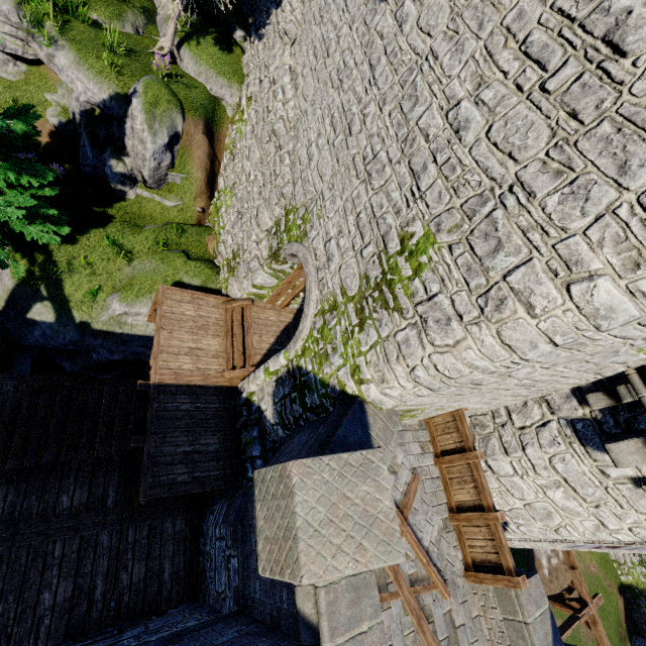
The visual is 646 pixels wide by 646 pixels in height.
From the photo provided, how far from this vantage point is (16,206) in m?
8.42

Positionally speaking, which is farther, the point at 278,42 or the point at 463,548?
the point at 278,42

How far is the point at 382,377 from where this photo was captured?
5.73m

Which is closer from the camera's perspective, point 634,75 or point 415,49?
point 634,75

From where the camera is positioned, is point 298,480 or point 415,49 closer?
point 298,480

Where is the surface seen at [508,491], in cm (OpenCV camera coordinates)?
(491, 445, 855)

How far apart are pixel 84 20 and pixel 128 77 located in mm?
2445

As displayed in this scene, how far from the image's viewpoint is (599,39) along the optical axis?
3.67m

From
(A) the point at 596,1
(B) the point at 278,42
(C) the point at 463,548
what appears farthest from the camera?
(B) the point at 278,42

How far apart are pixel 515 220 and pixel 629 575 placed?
39.8 metres

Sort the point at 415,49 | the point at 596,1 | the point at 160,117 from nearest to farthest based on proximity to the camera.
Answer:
the point at 596,1 → the point at 415,49 → the point at 160,117

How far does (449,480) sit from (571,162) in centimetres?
689

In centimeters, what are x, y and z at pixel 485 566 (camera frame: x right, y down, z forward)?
(341, 513, 679)

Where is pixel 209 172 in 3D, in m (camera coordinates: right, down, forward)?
(-4.42, -5.88, 12.59)

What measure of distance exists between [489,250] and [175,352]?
8.58 metres

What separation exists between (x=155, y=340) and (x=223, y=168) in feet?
25.6

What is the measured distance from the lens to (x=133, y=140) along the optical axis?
35.0ft

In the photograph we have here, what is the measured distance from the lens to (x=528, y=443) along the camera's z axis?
782 centimetres

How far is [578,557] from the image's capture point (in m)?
26.3

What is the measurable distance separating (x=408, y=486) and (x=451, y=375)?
354 centimetres

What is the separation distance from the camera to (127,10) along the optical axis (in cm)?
1196

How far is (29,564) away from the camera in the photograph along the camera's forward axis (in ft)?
24.6

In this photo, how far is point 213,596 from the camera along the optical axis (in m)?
8.15
